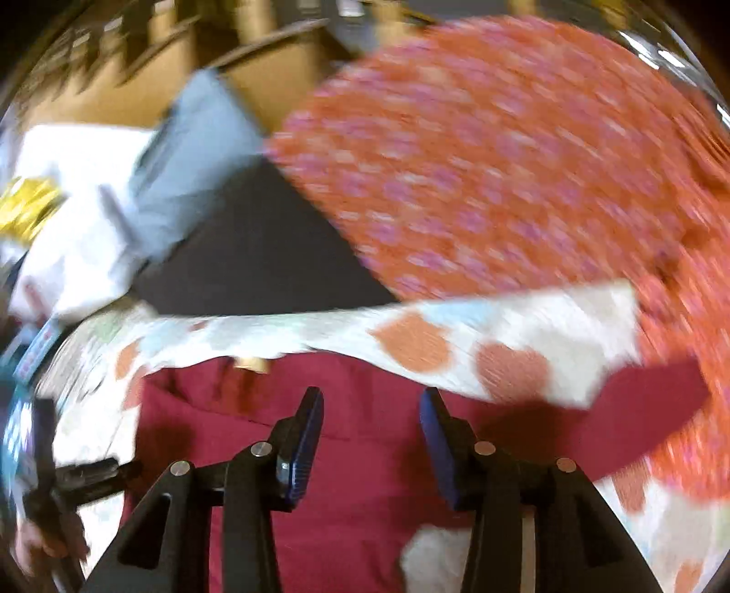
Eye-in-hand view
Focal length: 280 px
[INFO] deeper object, pixel (x=226, y=339) vs pixel (x=199, y=457): Pixel (x=226, y=339).
[INFO] pixel (x=352, y=456) or pixel (x=535, y=268) farther away: Pixel (x=535, y=268).
[INFO] pixel (x=548, y=133)–pixel (x=535, y=268) distance: 18 centimetres.
[INFO] estimated depth of pixel (x=548, y=133): 21 centimetres.
[INFO] further back: pixel (x=463, y=502) or pixel (x=350, y=148): Pixel (x=350, y=148).
[INFO] point-to-point distance pixel (x=352, y=456)–pixel (x=199, y=457): 17 centimetres.
[INFO] distance pixel (x=350, y=148) to pixel (x=463, y=502): 33 centimetres.
